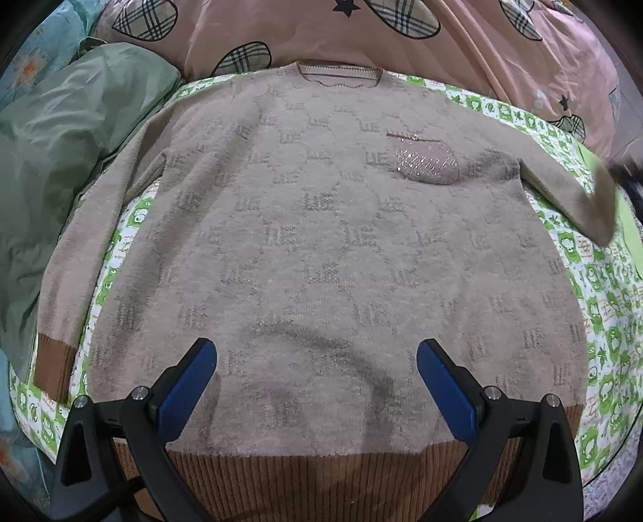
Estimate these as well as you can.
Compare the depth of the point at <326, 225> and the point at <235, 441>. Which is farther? The point at <326, 225>.
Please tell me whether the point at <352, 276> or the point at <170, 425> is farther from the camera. The point at <352, 276>.
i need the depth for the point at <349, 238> 7.8 in.
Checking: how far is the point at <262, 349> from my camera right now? 6.0 in.
